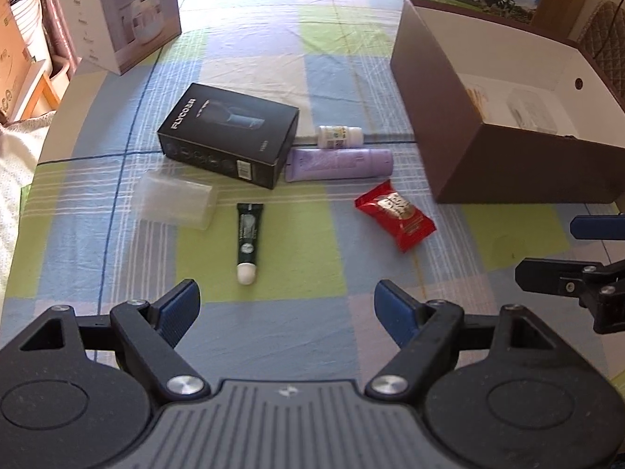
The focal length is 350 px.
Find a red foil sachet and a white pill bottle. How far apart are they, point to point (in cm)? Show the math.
Red foil sachet: pixel (396, 214), depth ≈ 30.3 cm
White pill bottle: pixel (339, 135), depth ≈ 36.3 cm
Difference across the image ≈ 9.1 cm
Depth difference = 36.3 - 30.3 = 6.0 cm
Straight-line distance = √(difference across the image² + depth difference²) = √(9.1² + 6.0²) = 10.9 cm
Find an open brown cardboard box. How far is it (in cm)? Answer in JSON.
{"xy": [524, 165], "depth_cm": 28.5}
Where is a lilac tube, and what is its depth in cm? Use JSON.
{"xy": [339, 164], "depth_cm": 34.6}
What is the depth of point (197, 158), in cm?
34.2
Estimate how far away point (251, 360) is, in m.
0.25
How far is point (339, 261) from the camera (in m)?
0.31
